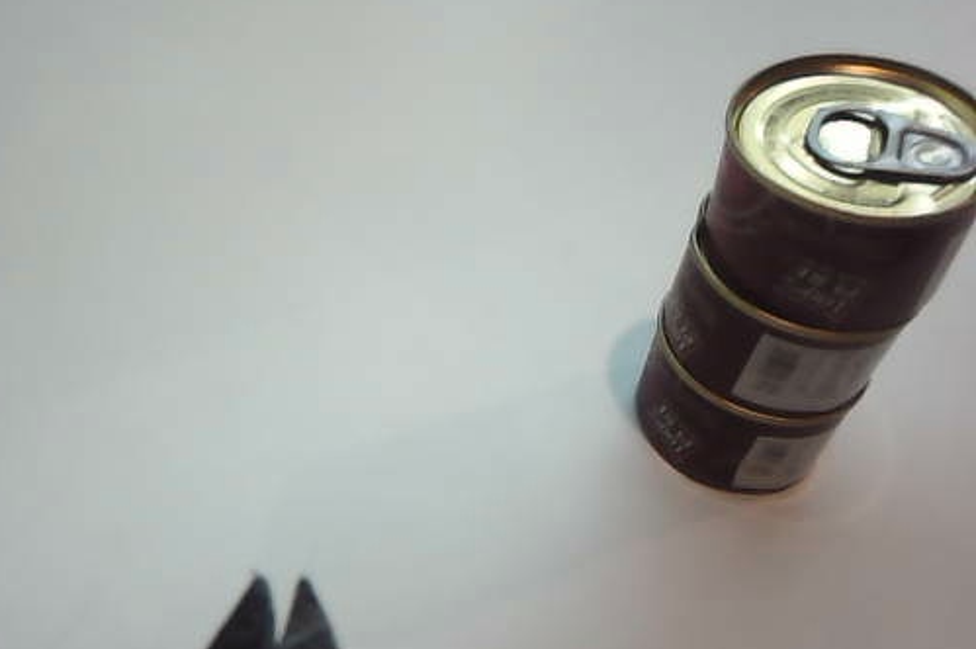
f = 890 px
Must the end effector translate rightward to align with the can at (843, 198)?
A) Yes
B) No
A
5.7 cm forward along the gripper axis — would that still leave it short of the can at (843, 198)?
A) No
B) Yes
B
